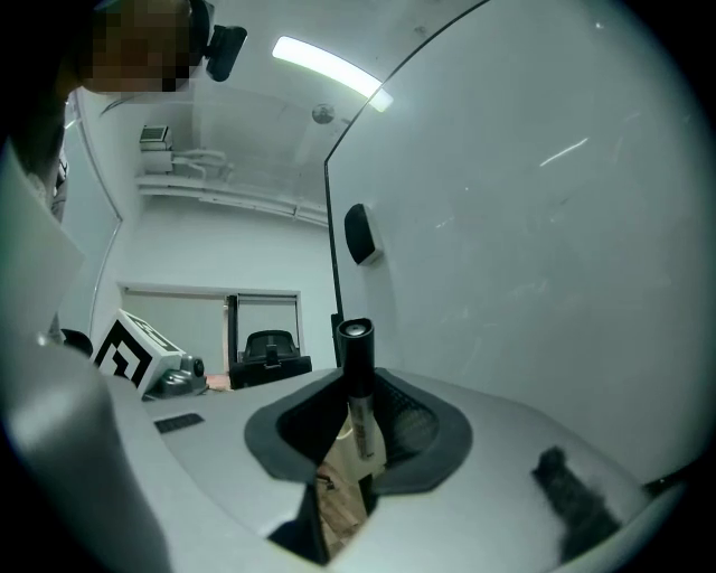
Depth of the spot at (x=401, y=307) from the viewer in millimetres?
241 mm

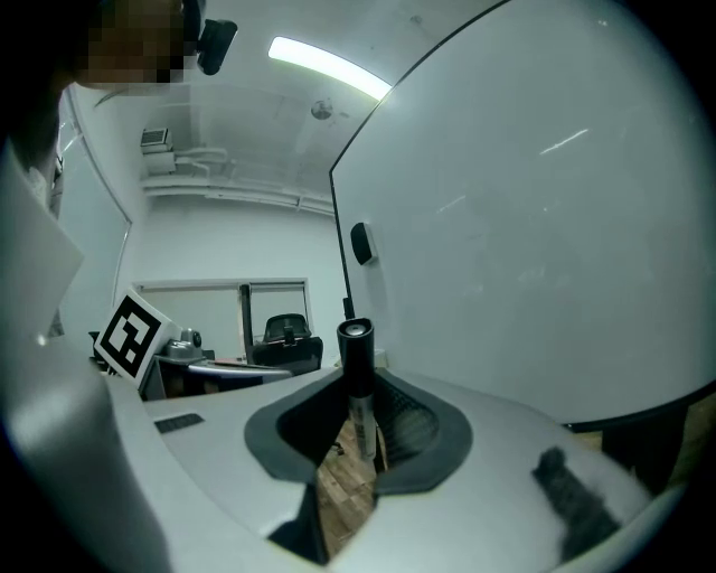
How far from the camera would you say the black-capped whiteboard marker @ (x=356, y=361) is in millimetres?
82 mm

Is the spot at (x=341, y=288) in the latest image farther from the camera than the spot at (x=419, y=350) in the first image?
yes

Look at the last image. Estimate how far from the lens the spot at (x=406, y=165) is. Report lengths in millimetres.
336 mm

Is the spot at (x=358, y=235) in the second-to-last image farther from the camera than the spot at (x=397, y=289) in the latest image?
no

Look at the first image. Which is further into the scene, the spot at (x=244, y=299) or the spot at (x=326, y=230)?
the spot at (x=326, y=230)

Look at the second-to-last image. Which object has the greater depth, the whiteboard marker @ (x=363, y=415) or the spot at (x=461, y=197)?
the spot at (x=461, y=197)

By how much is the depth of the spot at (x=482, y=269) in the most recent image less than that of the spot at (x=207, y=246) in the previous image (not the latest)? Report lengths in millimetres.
1322 mm

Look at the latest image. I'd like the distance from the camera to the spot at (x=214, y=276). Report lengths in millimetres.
1615 mm

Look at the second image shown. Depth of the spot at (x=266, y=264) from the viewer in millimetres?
1991 mm

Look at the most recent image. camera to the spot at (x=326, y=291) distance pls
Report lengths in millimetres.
2358 mm

